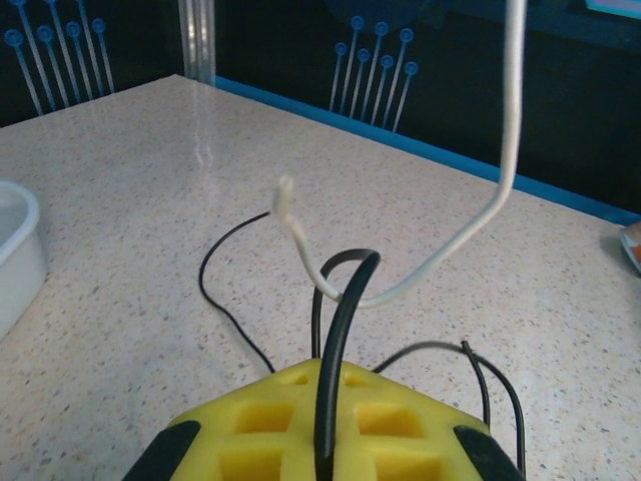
measured depth of point (x=297, y=35) (centimetres): 59
camera-nearest of point (x=203, y=17) and point (x=401, y=324): point (x=401, y=324)
depth reading for point (x=208, y=109) (centimetres): 56
point (x=498, y=155) distance to camera (centimetres): 55
point (x=629, y=135) depth estimate (centimetres): 47
point (x=195, y=213) z distance from camera (centimetres): 37
